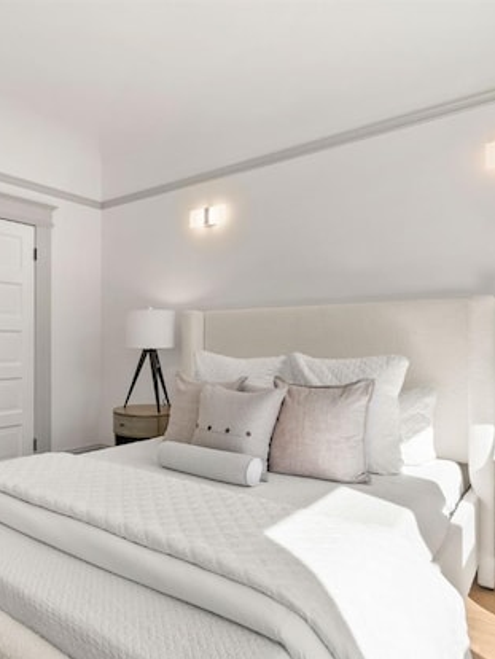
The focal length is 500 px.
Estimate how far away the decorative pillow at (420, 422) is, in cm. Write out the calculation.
Endpoints: (417, 388), (417, 466)
True size ≈ 36.3 cm
Size in the image = 466 - 388 = 78 px
Depth = focal length * true size / size in the image = 500 * 36.3 / 78 = 232.7 cm
